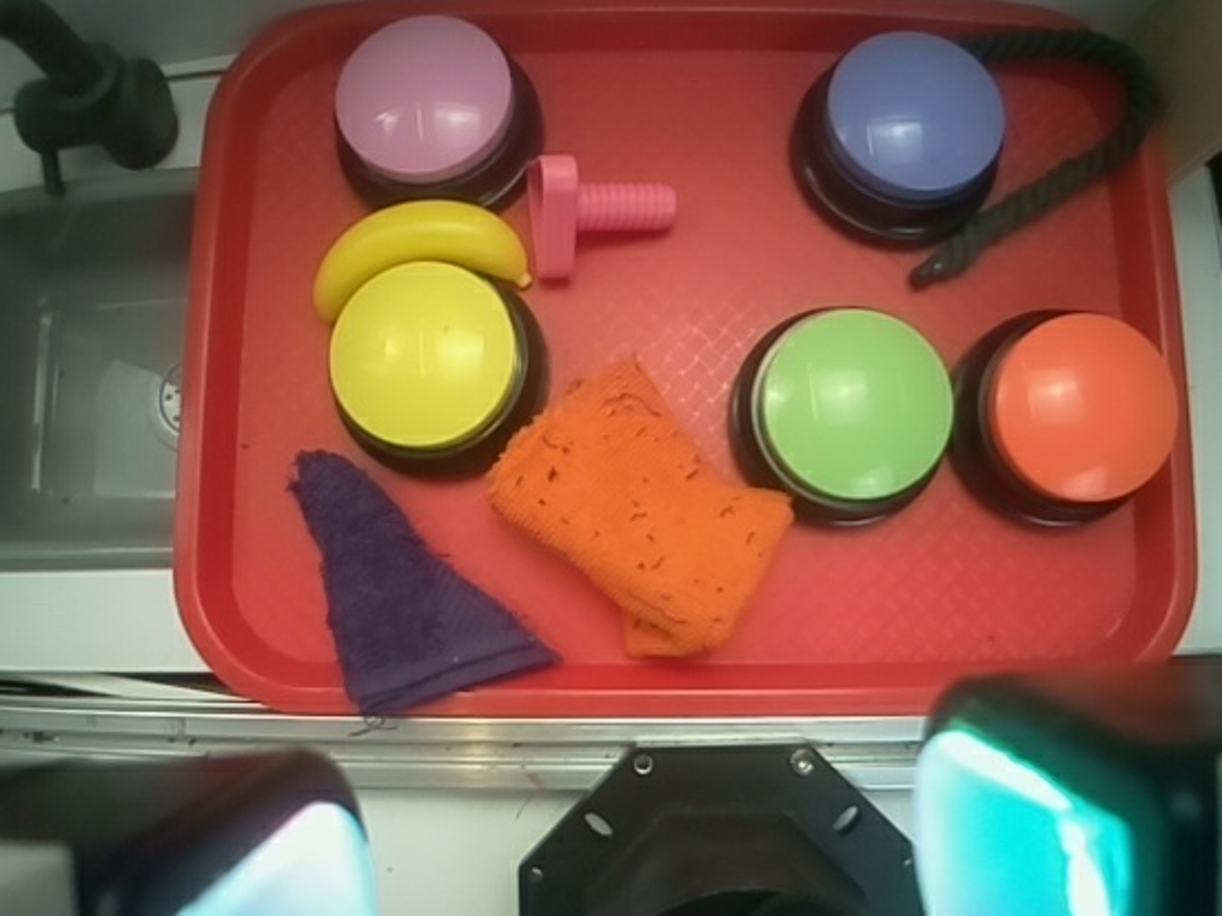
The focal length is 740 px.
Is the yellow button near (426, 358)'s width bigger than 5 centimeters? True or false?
true

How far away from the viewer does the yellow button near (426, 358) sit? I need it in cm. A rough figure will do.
Maybe 26 centimeters.

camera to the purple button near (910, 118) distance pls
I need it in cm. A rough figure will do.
About 28 centimeters.

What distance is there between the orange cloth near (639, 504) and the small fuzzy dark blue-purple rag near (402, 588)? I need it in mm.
96 millimeters or so.

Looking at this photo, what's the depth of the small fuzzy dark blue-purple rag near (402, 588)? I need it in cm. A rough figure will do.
That's 28 centimeters.

